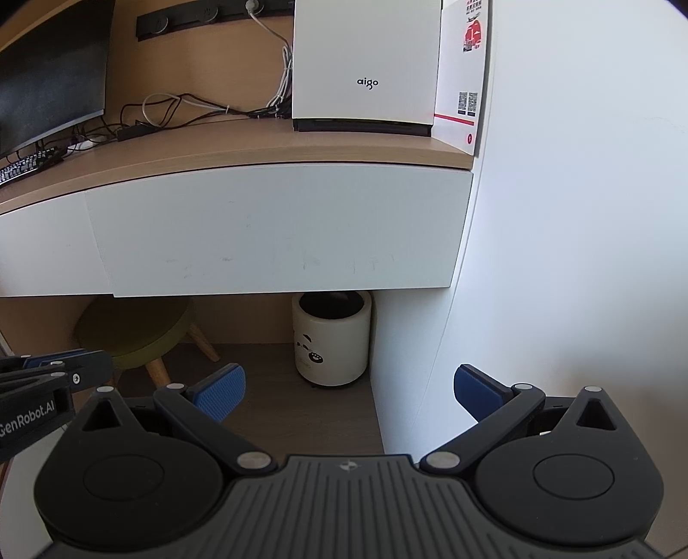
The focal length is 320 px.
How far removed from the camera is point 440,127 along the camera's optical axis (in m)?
0.38

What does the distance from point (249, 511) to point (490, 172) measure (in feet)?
1.09

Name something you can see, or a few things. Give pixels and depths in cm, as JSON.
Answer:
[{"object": "white wall", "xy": [581, 215], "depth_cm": 18.1}]

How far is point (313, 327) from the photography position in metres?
0.83

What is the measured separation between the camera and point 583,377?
0.18 metres

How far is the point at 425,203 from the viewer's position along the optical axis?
31.5cm

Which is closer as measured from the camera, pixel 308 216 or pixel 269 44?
pixel 308 216

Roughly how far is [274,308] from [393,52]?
84.7cm

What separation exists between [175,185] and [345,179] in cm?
16.5

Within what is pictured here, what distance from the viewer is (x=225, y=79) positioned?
0.63m

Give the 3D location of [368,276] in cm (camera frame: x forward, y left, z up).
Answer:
(36.0, -1.9, 2.0)

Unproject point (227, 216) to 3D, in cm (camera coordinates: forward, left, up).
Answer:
(29.8, 12.2, 7.6)

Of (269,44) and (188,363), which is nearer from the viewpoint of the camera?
(269,44)

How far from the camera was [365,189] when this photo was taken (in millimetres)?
299

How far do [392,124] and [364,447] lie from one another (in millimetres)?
790

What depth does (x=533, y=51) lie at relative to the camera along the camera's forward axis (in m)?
0.19

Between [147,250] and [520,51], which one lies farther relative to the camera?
[147,250]

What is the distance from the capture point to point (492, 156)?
28.3cm
